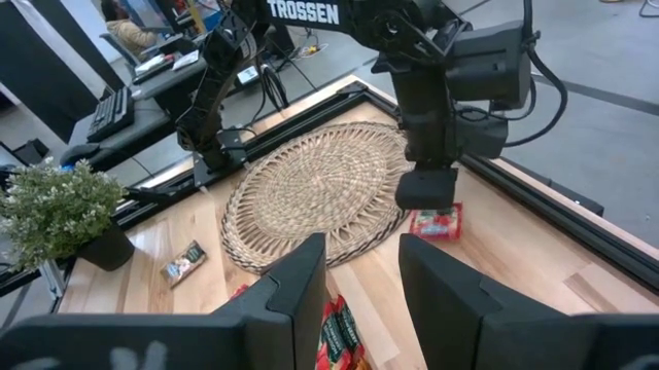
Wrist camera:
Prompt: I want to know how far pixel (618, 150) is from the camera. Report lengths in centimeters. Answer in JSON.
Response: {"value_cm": 146.0}

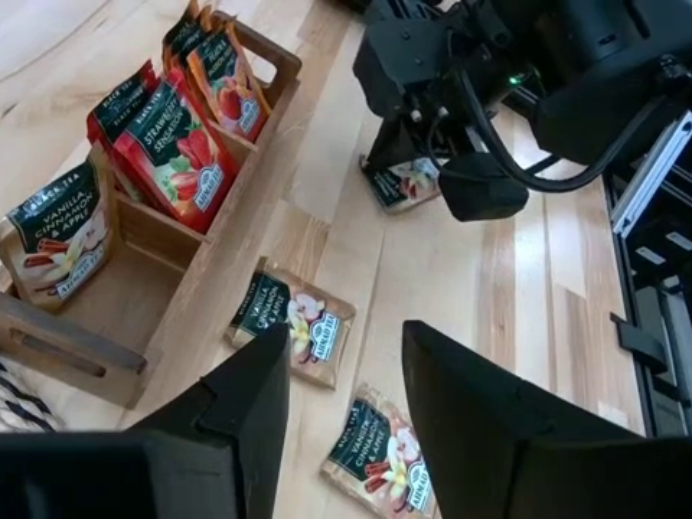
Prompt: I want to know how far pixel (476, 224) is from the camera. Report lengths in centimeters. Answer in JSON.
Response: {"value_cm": 44.1}

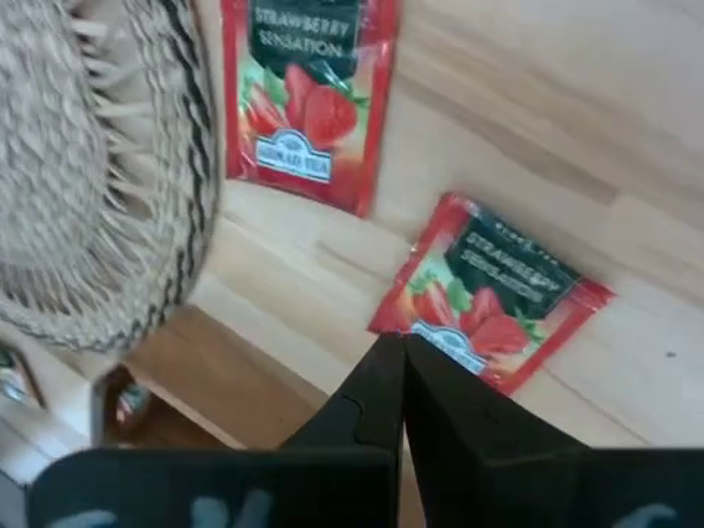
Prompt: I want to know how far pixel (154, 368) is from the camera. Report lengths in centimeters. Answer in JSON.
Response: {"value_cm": 22.5}

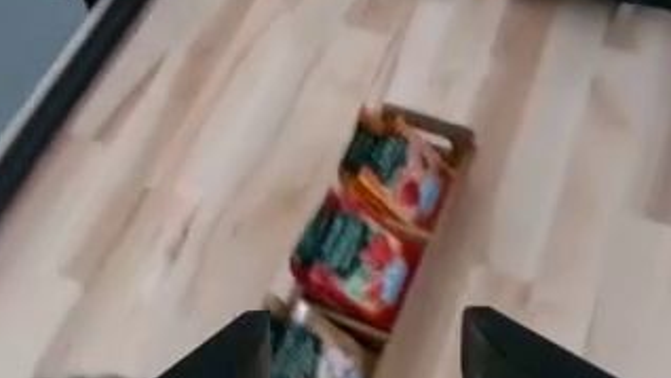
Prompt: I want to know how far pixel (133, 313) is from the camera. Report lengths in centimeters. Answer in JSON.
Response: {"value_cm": 49.1}

